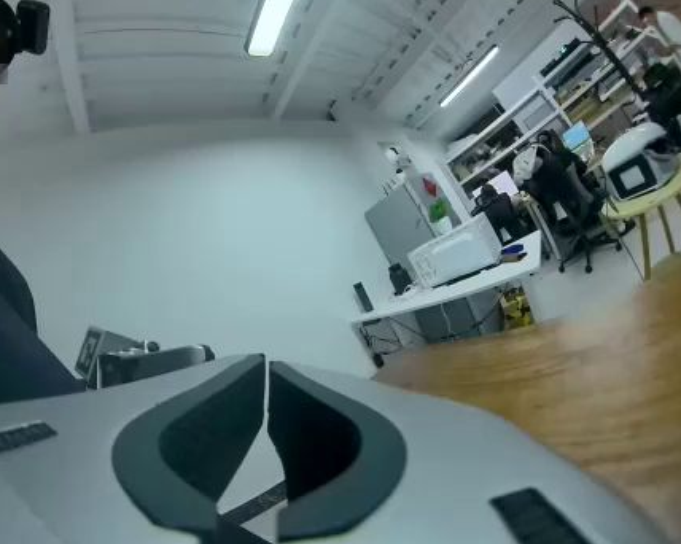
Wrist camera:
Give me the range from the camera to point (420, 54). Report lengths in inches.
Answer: About 85.0 inches.
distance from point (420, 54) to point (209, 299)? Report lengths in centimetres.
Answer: I'd say 326.8 centimetres.
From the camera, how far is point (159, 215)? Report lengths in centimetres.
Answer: I'd estimate 118.3 centimetres.
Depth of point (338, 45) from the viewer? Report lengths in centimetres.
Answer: 173.1 centimetres or so.
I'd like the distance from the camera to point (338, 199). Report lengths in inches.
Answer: Somewhere near 83.6 inches.
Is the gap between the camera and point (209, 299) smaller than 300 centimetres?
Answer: Yep
